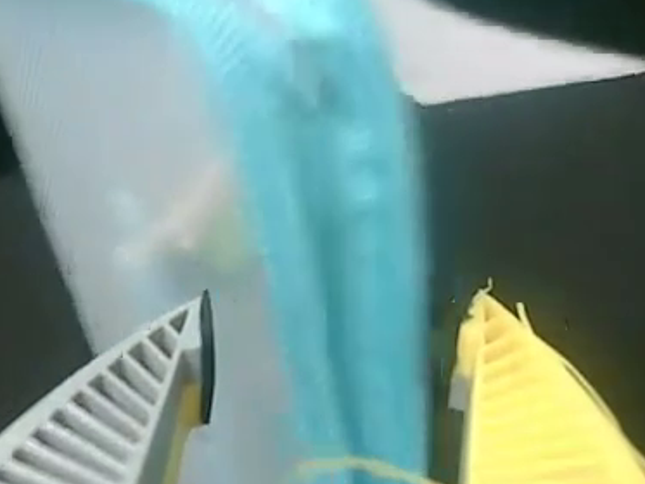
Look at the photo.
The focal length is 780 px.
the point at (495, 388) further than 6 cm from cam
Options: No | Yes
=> Yes
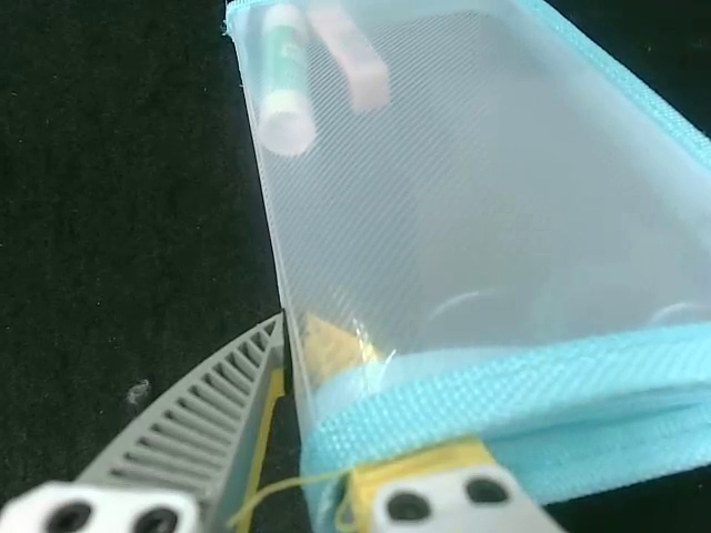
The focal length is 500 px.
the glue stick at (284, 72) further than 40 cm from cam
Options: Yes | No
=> No
